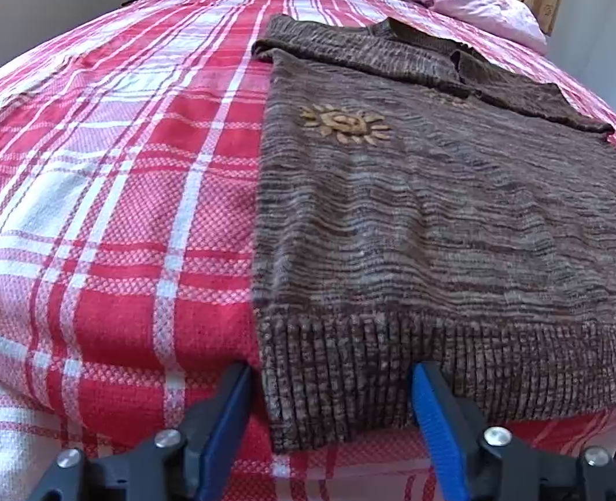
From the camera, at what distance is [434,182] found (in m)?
0.177

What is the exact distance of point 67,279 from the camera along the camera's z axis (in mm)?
113

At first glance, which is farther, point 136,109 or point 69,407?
point 136,109

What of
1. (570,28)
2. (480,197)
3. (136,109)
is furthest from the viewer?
(570,28)

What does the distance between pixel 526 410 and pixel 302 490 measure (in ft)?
0.321

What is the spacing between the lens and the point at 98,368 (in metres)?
0.103

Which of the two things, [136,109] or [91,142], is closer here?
[91,142]

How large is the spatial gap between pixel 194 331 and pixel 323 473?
70 mm

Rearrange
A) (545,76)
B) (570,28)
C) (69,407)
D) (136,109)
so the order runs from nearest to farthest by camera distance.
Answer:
(69,407) → (136,109) → (545,76) → (570,28)

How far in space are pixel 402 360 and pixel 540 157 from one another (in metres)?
0.236

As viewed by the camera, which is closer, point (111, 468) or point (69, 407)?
point (111, 468)

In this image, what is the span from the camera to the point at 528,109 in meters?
0.333

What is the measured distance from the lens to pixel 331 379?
0.105 metres

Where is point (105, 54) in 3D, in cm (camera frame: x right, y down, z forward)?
(-23.7, -23.1, 31.7)

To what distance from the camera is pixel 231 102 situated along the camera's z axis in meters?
0.221

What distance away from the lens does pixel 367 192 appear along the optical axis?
16.0 centimetres

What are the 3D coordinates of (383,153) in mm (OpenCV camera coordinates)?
(41, -54, 188)

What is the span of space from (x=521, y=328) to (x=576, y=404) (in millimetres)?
46

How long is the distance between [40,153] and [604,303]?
0.332 m

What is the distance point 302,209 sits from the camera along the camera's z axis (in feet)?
0.472

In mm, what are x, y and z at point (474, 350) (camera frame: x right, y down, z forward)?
(59, 35, 113)

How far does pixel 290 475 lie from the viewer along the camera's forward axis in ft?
0.358

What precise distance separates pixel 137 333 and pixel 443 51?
21.41 inches
